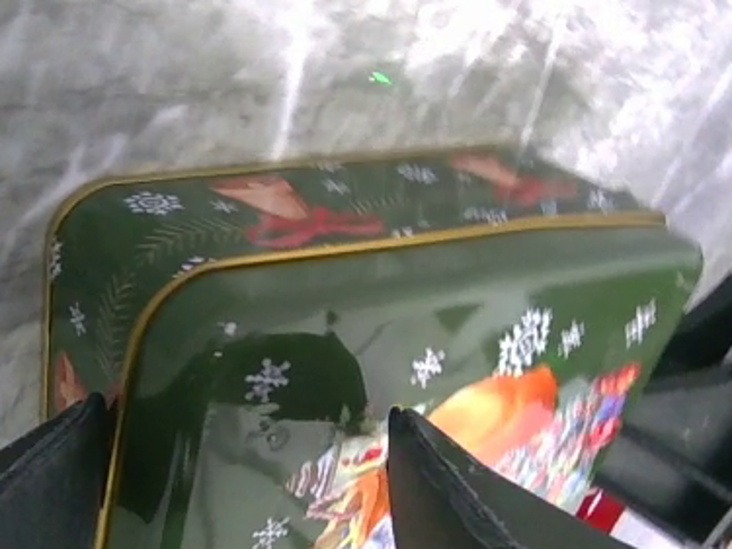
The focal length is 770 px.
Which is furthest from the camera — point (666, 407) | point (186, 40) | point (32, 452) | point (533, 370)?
point (666, 407)

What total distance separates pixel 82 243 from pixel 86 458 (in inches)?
1.70

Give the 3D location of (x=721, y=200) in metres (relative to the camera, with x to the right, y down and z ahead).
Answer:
(0.192, -0.039, 0.443)

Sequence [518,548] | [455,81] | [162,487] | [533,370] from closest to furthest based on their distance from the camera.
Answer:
[518,548] < [162,487] < [533,370] < [455,81]

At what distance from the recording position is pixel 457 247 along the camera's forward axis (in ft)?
0.565

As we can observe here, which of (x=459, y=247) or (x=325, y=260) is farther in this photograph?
(x=459, y=247)

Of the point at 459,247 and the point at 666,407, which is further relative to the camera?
the point at 666,407

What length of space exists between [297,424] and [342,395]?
11 millimetres

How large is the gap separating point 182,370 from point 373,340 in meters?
0.038

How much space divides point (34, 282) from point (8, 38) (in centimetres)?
5.0

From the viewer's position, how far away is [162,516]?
131mm

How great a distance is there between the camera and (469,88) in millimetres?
232

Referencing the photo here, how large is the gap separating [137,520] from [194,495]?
1.4 cm

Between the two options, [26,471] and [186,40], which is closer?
[26,471]

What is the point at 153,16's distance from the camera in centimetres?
14.8

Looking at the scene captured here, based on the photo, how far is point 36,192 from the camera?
14.6 cm

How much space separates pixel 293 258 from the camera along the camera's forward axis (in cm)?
14.4

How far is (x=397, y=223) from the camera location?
17.3cm

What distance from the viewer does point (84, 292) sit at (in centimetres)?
14.3

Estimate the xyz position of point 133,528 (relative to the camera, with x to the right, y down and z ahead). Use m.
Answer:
(-0.043, 0.047, 0.136)

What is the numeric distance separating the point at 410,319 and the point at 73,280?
0.220 feet

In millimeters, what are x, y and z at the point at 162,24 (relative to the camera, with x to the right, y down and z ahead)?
(-40, -49, 150)

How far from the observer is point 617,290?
0.199 metres
